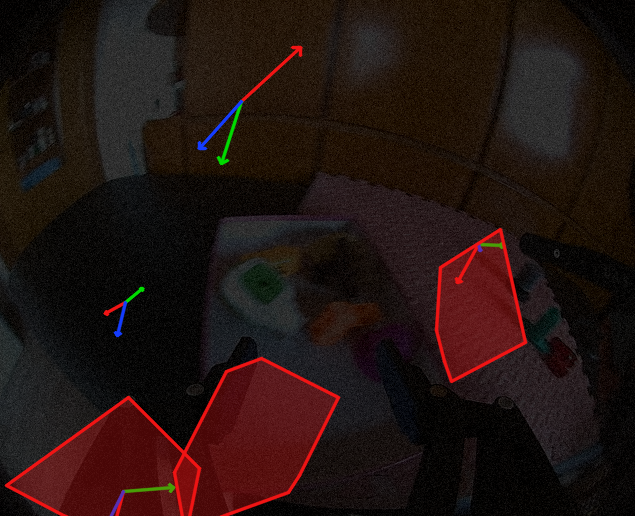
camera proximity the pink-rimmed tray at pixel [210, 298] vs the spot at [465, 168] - The pink-rimmed tray at pixel [210, 298]
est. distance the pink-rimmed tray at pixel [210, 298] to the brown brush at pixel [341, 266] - 13 cm
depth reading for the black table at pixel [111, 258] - 31 cm
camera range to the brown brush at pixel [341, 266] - 23 cm
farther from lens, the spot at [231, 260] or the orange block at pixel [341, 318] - The spot at [231, 260]
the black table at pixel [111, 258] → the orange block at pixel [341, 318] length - 40 cm
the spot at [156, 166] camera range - 60 cm
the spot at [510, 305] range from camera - 30 cm
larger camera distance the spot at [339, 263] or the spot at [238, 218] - The spot at [238, 218]
